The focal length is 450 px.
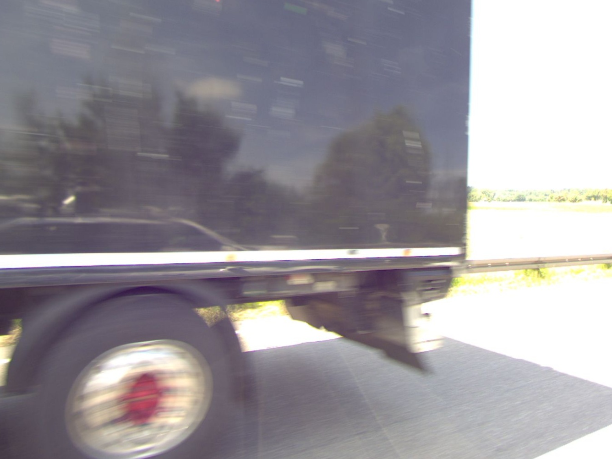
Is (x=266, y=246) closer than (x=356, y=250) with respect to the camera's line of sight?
Yes

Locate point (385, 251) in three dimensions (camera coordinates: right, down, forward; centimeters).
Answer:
(55, 15, 313)

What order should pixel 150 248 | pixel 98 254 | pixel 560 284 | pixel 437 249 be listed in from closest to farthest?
pixel 98 254 < pixel 150 248 < pixel 437 249 < pixel 560 284

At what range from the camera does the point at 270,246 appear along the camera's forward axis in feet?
8.79

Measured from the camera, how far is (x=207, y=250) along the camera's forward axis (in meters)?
2.47

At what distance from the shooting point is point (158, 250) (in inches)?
90.9

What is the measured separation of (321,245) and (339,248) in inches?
5.5

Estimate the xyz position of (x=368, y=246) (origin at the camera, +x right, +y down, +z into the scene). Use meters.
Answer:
(0.43, 0.11, 3.07)

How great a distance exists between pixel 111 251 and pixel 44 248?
0.91ft

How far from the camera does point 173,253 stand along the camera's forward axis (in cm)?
236

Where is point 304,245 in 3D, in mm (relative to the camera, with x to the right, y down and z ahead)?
(-6, 97, 2791)

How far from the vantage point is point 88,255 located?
211cm

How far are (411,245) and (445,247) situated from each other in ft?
1.24

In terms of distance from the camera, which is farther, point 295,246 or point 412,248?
point 412,248

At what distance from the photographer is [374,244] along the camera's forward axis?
10.1 feet

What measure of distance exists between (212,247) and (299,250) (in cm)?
55

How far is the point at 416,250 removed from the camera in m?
3.32

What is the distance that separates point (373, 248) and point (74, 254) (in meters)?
1.81

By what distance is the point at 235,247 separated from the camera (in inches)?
101

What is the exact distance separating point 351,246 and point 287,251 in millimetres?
487

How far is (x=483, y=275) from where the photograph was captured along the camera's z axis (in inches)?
173

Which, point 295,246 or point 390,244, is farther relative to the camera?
point 390,244

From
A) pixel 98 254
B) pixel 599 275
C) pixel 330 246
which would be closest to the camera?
pixel 98 254
